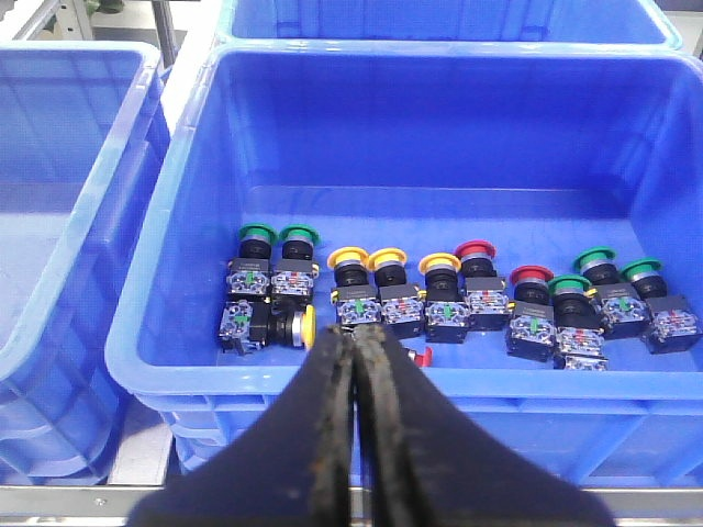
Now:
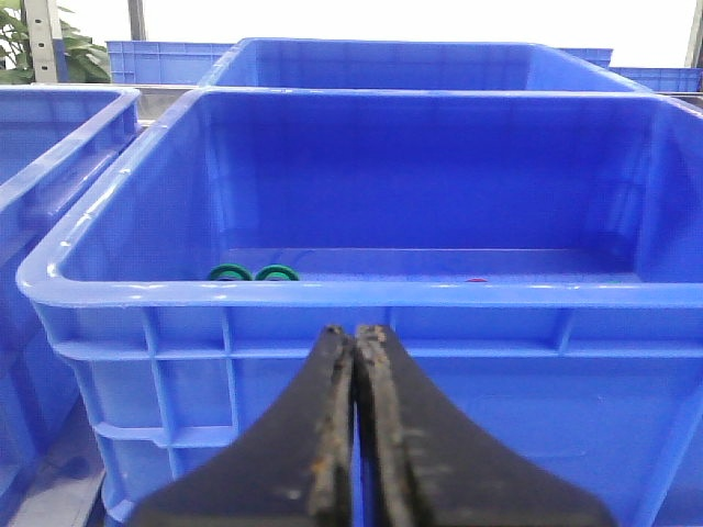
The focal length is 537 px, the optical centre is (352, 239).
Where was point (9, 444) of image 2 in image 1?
[102, 413]
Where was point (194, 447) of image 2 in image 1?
hidden
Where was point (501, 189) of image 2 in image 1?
[513, 139]
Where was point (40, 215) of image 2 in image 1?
[98, 242]
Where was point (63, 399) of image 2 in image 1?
hidden
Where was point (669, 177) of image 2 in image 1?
[676, 145]
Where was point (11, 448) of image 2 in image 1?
[104, 415]
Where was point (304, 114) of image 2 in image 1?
[322, 72]
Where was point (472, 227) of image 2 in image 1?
[482, 171]
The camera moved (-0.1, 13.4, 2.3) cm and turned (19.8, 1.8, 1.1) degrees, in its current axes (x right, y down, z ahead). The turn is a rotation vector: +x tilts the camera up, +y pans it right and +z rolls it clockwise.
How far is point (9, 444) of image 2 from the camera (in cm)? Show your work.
In image 1: (102, 413)
Lens distortion: small
Corrected for the turn = (102, 413) rotated by (-19.8, -1.8, -1.1) degrees = (32, 667)
Disparity in y = 667 - 444 = 223 px
Pixels from centre = 667 - 239 = 428 px
Depth = (focal length × move down - pixels from centre × move ahead) / disparity = (537 × 13.4 - 428 × 2.3) / 223 = (7195.8 - 984.4) / 223 = 6211.4 / 223 = 27.9 cm
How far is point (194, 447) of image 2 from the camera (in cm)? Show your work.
In image 1: hidden, so can't triangulate
Depth ≈ 23.7 cm
